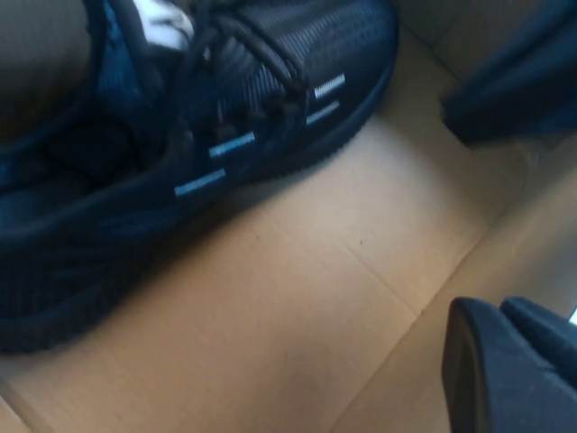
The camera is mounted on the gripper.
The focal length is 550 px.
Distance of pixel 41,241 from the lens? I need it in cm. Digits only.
19.1
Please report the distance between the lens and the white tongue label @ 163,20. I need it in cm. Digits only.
19.5
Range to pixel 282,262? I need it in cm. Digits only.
28.2
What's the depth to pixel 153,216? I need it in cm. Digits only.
21.9
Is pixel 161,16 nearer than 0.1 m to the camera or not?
No
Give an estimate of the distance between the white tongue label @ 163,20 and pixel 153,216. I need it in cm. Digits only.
7.3
